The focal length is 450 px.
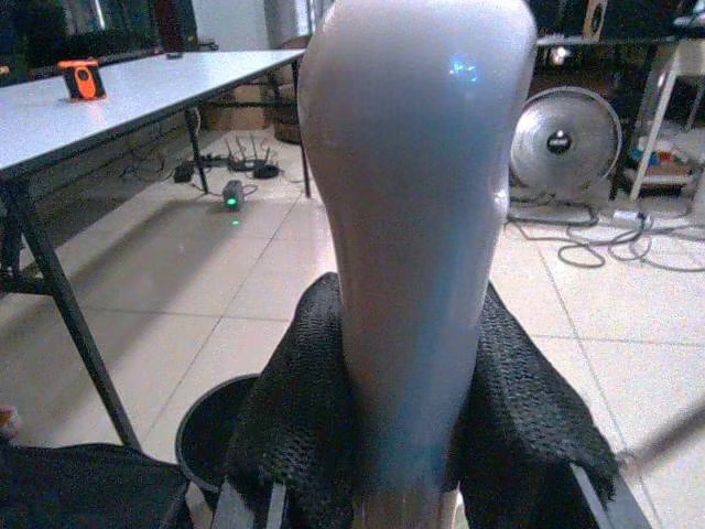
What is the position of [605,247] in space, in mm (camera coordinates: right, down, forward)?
(866, -59, 1558)

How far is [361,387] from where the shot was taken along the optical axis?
0.202 feet

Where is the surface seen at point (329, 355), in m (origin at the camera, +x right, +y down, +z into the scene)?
(-0.004, 0.013, 0.065)

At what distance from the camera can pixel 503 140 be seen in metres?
0.059

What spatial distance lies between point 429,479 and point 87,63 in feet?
3.891

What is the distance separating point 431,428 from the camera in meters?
0.061

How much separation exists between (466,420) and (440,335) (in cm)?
1.8

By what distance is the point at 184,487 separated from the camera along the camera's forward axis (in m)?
0.672

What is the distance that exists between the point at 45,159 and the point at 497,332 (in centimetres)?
74.3

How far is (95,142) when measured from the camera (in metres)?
0.715

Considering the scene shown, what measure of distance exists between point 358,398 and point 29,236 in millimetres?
755

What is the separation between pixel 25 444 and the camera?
0.939 m

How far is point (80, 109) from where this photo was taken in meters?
0.885

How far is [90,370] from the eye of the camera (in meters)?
0.762

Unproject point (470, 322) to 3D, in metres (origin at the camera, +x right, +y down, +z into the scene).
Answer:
(0.014, 0.007, 0.057)

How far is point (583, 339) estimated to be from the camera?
1163 mm

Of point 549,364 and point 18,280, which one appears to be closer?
point 549,364

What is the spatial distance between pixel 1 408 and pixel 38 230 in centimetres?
51.4

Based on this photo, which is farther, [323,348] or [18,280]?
[18,280]
